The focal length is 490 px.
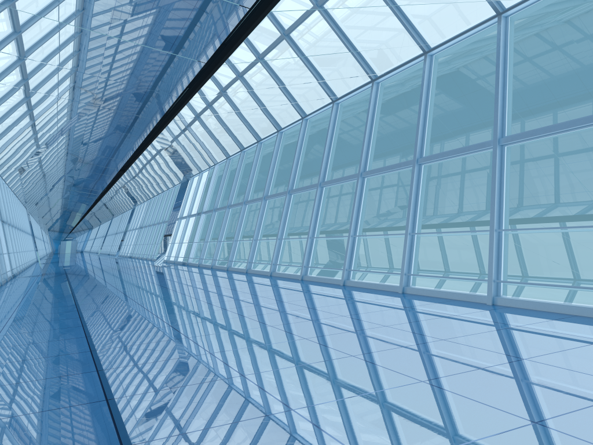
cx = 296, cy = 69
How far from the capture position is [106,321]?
7.05m

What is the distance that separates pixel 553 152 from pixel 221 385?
5679 cm

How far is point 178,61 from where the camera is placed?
7.47 metres

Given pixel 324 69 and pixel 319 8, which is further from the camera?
pixel 324 69

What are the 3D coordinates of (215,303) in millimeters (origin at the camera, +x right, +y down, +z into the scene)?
(-1374, 3971, 8337)

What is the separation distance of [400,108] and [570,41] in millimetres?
24568

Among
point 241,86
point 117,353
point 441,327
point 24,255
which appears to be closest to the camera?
point 117,353

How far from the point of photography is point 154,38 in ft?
22.4

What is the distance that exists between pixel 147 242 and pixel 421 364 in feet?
112

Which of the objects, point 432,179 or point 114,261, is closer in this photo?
point 114,261

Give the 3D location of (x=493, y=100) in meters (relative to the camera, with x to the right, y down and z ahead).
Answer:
(21.17, 3.33, 52.79)

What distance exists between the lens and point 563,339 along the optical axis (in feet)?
14.6

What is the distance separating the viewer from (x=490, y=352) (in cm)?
417

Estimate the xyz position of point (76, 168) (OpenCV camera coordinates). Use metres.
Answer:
(-8.36, 3.77, 18.61)

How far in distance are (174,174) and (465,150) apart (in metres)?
18.1

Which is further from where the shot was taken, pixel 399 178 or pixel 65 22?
pixel 399 178

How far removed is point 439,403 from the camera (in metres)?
3.02

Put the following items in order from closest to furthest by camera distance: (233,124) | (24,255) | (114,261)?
(233,124)
(24,255)
(114,261)

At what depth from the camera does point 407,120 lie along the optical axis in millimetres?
46941

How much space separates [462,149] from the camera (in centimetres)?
824

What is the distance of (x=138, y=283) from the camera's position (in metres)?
13.3

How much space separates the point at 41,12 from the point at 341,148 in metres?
35.6

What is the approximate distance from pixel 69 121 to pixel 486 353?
10.6m
